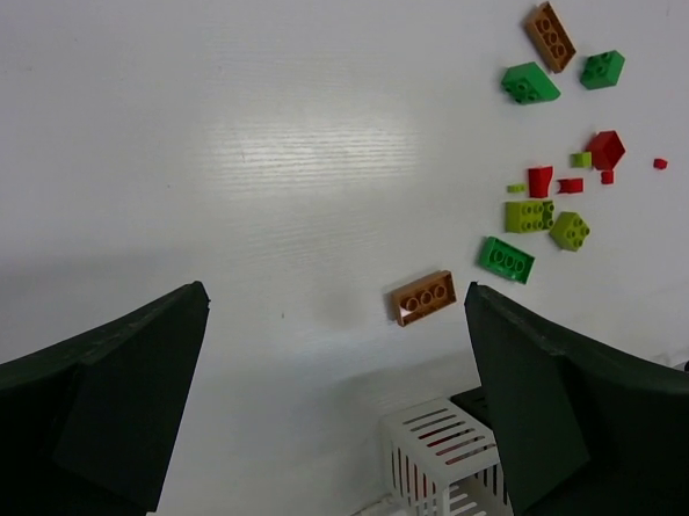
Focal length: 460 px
Query: When adding a border on one side to centre the green brick near (527, 84), which side is left without a border, left or right?
Result: Left
Query: Suppose another picture is butted against this photo's left edge. Is the green brick near (527, 84) nearer that shared border than the opposite edge?
Result: No
